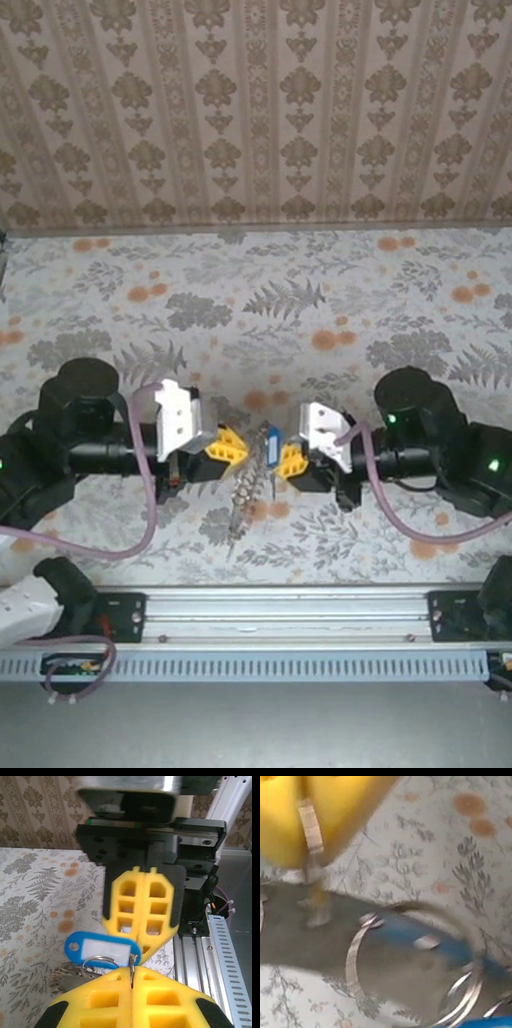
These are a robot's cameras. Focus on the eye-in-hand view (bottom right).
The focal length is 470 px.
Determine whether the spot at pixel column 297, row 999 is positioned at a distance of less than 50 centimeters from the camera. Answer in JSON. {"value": true}
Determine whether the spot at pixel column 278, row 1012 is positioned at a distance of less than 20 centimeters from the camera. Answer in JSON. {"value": false}
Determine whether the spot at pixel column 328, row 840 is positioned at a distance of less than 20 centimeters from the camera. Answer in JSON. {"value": true}
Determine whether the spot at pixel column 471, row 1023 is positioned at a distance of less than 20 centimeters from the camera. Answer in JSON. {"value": true}
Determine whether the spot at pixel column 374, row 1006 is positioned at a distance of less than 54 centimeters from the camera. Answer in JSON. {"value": true}
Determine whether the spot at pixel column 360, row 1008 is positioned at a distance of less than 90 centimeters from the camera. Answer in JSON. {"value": true}
